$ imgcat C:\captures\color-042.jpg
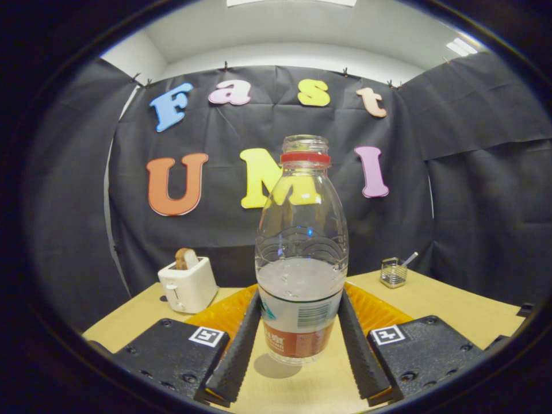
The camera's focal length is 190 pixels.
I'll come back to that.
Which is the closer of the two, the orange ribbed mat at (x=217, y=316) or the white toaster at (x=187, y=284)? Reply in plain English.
For the orange ribbed mat at (x=217, y=316) versus the white toaster at (x=187, y=284), closer to the camera is the orange ribbed mat.

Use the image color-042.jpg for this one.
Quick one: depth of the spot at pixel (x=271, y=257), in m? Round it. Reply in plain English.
Looking through the camera, the spot at pixel (x=271, y=257) is about 0.10 metres away.

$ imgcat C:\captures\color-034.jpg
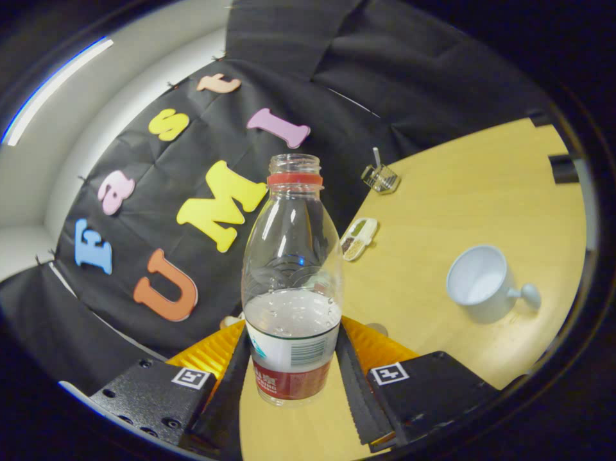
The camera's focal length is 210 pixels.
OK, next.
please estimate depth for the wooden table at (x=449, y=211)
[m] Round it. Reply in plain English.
From the viewpoint of this photo, the wooden table at (x=449, y=211) is 0.38 metres away.

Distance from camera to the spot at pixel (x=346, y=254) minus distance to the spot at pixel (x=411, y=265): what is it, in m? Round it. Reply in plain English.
The offset in depth of the spot at pixel (x=346, y=254) relative to the spot at pixel (x=411, y=265) is 0.26 metres.

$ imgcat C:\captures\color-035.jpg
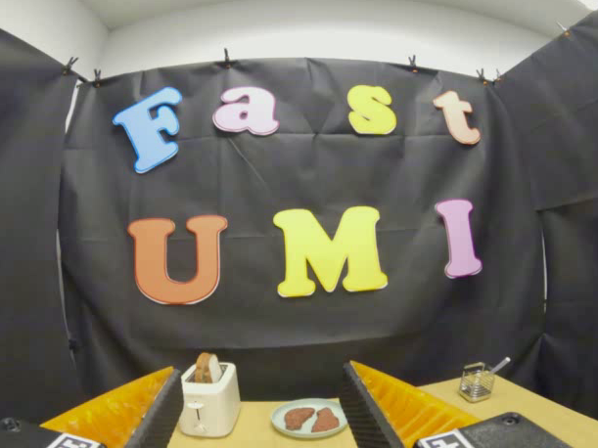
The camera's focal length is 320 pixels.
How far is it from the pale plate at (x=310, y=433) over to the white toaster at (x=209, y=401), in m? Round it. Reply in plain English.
The distance separating the pale plate at (x=310, y=433) and the white toaster at (x=209, y=401) is roughly 0.26 metres.

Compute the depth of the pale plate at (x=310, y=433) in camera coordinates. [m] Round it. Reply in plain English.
The pale plate at (x=310, y=433) sits 0.57 metres from the camera.

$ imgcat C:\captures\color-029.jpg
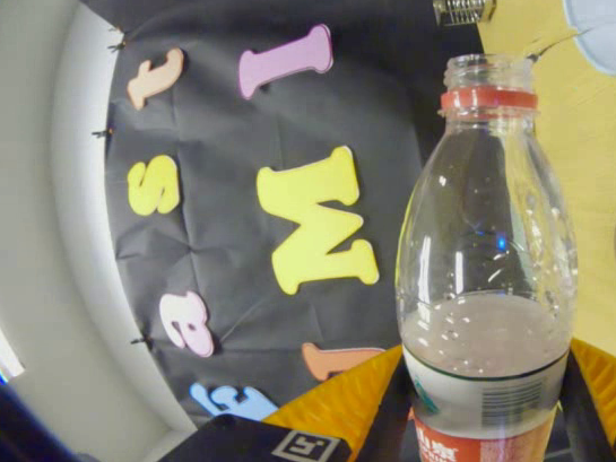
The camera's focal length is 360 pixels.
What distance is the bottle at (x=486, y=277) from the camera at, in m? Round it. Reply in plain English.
From where the picture was taken, the bottle at (x=486, y=277) is about 0.09 metres away.

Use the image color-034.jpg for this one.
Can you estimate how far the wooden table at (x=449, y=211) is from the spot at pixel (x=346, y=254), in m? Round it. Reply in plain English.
distance from the spot at pixel (x=346, y=254) to the wooden table at (x=449, y=211) is roughly 0.37 metres

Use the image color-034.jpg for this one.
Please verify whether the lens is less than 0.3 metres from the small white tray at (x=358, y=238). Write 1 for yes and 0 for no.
0

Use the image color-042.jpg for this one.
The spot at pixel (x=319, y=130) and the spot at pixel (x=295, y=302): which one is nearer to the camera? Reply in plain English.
Weighing the spot at pixel (x=319, y=130) against the spot at pixel (x=295, y=302) for camera distance, the nearer is the spot at pixel (x=295, y=302).

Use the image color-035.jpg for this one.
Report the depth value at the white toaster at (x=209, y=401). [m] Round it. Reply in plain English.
The camera depth at the white toaster at (x=209, y=401) is 0.56 metres.

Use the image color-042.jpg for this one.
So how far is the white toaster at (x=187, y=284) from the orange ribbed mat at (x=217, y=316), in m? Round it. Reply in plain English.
The straight-line distance between the white toaster at (x=187, y=284) and the orange ribbed mat at (x=217, y=316) is 0.46 metres.

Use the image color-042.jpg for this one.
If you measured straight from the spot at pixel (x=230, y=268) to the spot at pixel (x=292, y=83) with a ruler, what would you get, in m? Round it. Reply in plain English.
distance from the spot at pixel (x=230, y=268) to the spot at pixel (x=292, y=83) is roughly 1.16 metres

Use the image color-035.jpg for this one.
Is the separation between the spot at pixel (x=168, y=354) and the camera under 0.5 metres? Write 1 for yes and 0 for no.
0

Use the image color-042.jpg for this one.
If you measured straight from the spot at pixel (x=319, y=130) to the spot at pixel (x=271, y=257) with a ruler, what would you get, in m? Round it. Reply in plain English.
The 3D distance between the spot at pixel (x=319, y=130) and the spot at pixel (x=271, y=257) comes to 0.91 metres.

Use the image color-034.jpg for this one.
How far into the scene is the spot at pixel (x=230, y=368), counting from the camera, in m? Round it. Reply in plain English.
The z-distance from the camera to the spot at pixel (x=230, y=368) is 0.07 metres.

